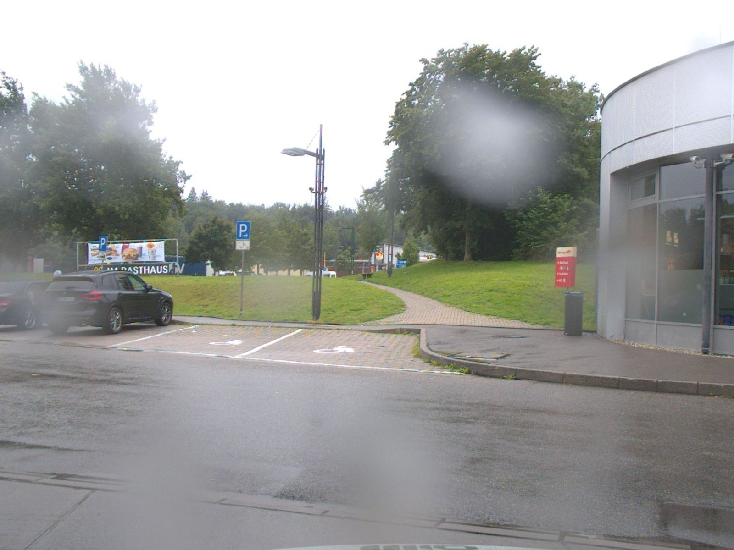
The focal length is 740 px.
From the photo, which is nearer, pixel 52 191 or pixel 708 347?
pixel 708 347

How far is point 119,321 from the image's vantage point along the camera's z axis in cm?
2040

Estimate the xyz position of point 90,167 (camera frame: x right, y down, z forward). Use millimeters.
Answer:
(-19629, -7268, 52979)

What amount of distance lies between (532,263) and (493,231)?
942 centimetres

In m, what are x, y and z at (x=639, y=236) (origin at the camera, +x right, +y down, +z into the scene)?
(6.21, -0.84, 16.77)

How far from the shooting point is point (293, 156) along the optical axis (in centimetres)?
2229

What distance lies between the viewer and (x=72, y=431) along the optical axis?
7.28m

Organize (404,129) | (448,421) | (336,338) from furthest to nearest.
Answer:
(404,129)
(336,338)
(448,421)

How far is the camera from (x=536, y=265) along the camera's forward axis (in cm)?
3860

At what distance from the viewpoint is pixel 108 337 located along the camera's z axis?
776 inches

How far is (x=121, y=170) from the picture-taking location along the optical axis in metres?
50.5

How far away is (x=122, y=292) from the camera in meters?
20.7

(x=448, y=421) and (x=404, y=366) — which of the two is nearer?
(x=448, y=421)

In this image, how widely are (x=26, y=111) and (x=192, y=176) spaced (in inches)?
503

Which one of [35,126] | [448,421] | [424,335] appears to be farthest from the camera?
[35,126]

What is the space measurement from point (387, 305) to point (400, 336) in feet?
22.5

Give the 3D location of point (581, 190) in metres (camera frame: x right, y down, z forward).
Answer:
(12.37, -4.63, 42.53)

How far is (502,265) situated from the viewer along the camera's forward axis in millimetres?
41279

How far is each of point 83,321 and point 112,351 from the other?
441 centimetres

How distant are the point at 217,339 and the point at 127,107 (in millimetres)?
39511

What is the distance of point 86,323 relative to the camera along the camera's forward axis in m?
19.6

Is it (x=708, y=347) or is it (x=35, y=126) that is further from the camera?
(x=35, y=126)

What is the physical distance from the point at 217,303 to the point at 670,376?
2115cm
